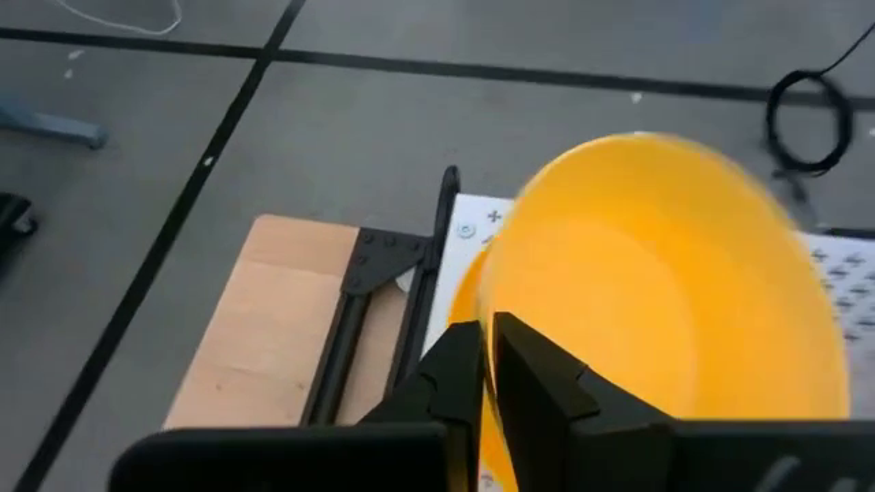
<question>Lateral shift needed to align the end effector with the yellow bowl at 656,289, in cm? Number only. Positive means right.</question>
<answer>+6.5</answer>
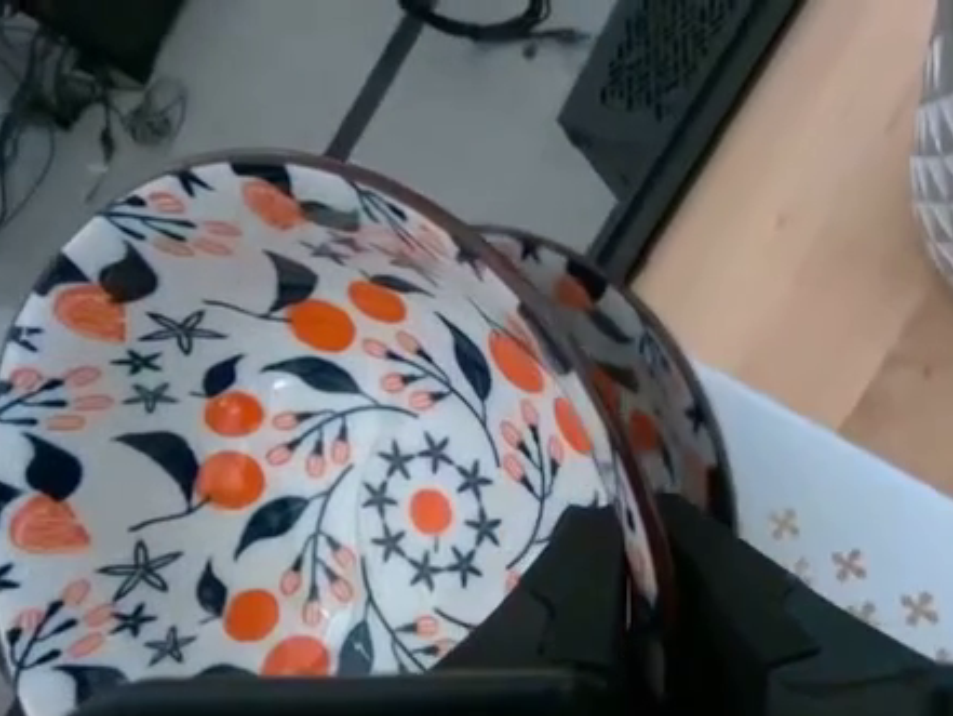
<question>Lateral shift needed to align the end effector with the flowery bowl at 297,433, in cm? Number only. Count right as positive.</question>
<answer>-6.8</answer>
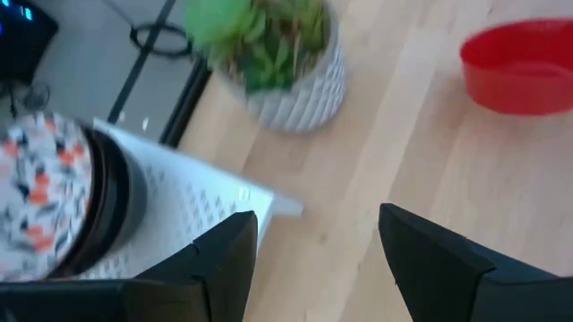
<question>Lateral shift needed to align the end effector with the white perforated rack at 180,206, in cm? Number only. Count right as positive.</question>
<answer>-10.5</answer>
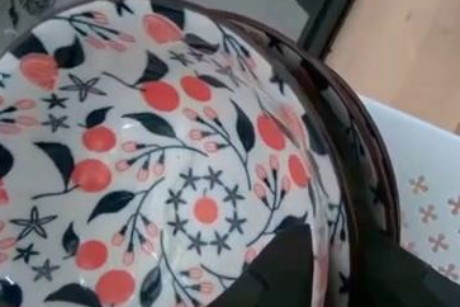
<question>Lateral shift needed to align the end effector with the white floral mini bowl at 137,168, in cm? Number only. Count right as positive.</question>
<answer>-6.3</answer>
